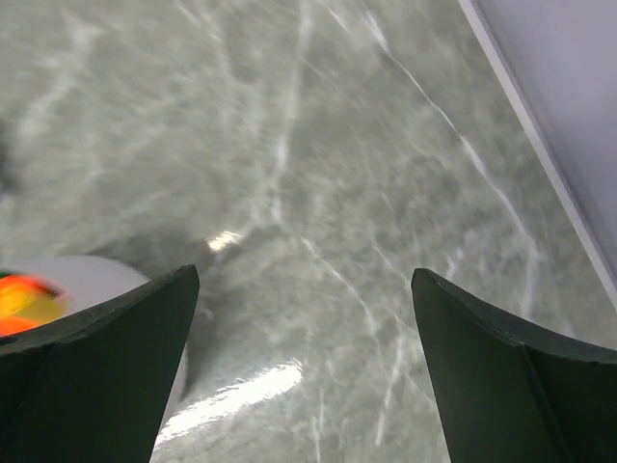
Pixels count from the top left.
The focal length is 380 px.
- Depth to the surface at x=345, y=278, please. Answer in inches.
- 10.7 in
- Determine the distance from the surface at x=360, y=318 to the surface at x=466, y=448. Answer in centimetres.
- 17.7 cm
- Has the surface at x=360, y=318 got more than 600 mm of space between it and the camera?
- nope
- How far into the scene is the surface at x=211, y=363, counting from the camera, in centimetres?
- 28.3 cm
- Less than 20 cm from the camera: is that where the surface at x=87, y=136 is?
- nope
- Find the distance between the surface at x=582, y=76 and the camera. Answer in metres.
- 0.223 m
